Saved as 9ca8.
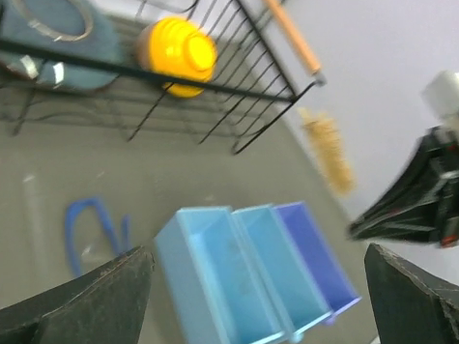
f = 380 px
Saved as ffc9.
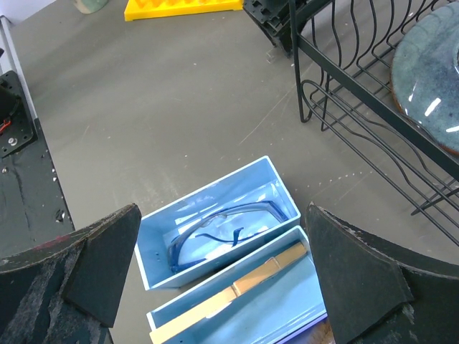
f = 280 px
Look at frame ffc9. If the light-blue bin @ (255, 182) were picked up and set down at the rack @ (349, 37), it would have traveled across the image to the right.
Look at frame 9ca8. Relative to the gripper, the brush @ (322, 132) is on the right.
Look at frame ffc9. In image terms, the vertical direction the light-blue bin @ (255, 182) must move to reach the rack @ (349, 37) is up.
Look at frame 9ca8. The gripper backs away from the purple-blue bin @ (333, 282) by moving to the left.
